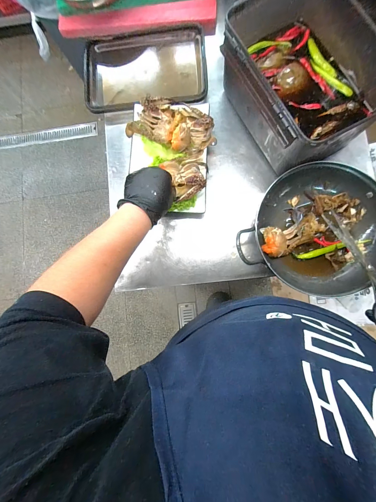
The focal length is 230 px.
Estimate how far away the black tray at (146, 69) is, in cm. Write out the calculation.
Edges: (83, 77), (206, 62)
Real size ≈ 30.4 cm
Apparent size = sqrt((206 - 83)^2 + (77 - 62)^2) = 124 px
Depth = focal length * real size / apparent size = 230 * 30.4 / 124 = 56.4 cm
